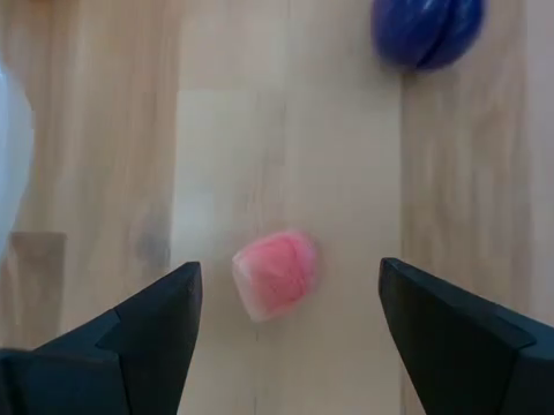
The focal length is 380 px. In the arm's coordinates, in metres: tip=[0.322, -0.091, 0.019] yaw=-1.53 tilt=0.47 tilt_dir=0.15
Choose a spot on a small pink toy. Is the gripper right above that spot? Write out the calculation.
Small pink toy: pixel (275, 264)
Going straight down, the gripper lands at: (286, 273)
Error right in the image ≈ -0.005 m
Error up in the image ≈ 0.002 m
Image right, in the arm's axes = (cos(yaw), sin(yaw)) = (cos(-1.53), sin(-1.53)) = (0.041, -0.999)
Image up, in the arm's axes = (-sin(yaw), cos(yaw)) = (0.999, 0.041)
Move = error right × image right + error up × image up = -0.005 × (0.041, -0.999) + 0.002 × (0.999, 0.041) = (0.002, 0.005) m
New position = tip + move = (0.322, -0.091) + (0.002, 0.005) = (0.324, -0.086) m
Distance to move = √(0.002² + 0.005²) = 0.005 m
Lined up (within 0.02 m)? 0.005 < 0.02, so yes
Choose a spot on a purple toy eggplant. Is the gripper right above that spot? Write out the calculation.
Purple toy eggplant: pixel (426, 30)
Going straight down, the gripper lands at: (286, 273)
Error right in the image ≈ 0.043 m
Error up in the image ≈ 0.076 m
Image right, in the arm's axes = (cos(yaw), sin(yaw)) = (cos(-1.53), sin(-1.53)) = (0.041, -0.999)
Image up, in the arm's axes = (-sin(yaw), cos(yaw)) = (0.999, 0.041)
Move = error right × image right + error up × image up = 0.043 × (0.041, -0.999) + 0.076 × (0.999, 0.041) = (0.078, -0.040) m
New position = tip + move = (0.322, -0.091) + (0.078, -0.040) = (0.400, -0.131) m
Distance to move = √(0.078² + (-0.040)²) = 0.088 m
Lined up (within 0.02 m)? 0.088 ≥ 0.02, so no
